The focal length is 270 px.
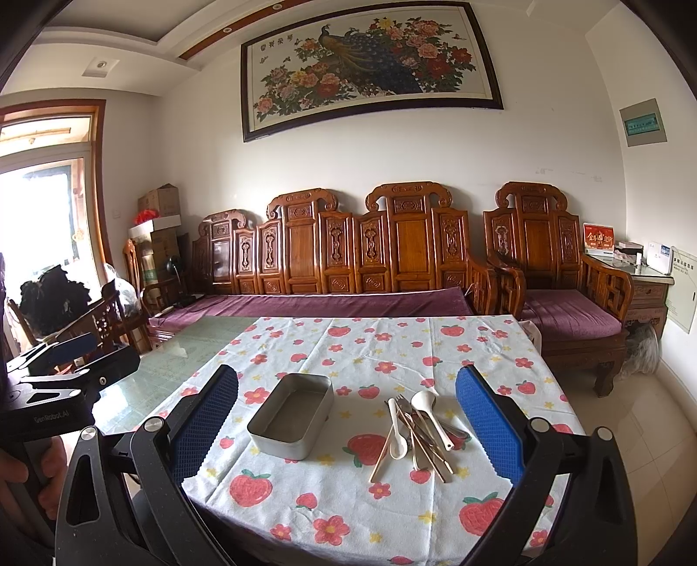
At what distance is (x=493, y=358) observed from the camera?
2.107 feet

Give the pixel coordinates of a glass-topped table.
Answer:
(174, 352)

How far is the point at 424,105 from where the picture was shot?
4.298 feet

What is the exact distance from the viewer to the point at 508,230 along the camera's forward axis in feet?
4.469

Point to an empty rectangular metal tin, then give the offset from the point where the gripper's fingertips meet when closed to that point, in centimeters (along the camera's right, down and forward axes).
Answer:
(291, 415), offset (-12.3, 23.1, 41.0)

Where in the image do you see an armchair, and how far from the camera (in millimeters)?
(562, 279), 1262 millimeters

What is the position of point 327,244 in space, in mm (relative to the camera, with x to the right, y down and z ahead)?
(-124, -316, 1682)

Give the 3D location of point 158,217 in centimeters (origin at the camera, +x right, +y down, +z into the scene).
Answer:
(-158.4, -64.0, 178.8)

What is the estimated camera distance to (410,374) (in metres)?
0.646

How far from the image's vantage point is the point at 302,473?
39.1 cm

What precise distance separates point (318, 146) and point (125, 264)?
1.895 m

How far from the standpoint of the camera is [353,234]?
5.351 ft

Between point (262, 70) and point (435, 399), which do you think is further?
point (262, 70)

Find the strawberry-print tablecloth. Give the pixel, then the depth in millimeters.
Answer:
[391,343], 802 millimeters

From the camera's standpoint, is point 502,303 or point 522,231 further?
point 522,231

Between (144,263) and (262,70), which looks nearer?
(262,70)

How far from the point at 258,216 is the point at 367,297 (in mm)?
1024

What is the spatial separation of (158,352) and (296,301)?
0.892m

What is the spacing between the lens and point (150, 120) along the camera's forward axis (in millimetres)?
1805

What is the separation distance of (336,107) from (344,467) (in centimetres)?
184.9

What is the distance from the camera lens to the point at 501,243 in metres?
1.384
